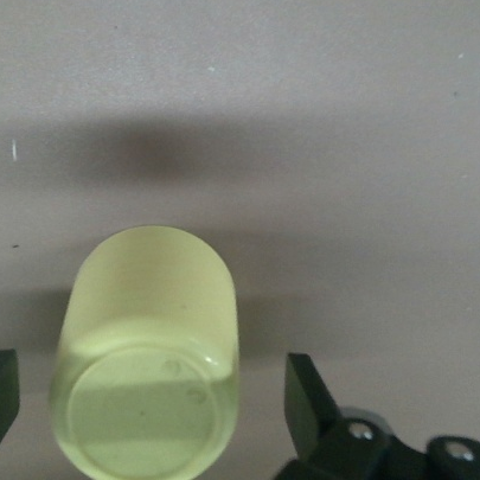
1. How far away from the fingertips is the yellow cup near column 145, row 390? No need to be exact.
36 mm
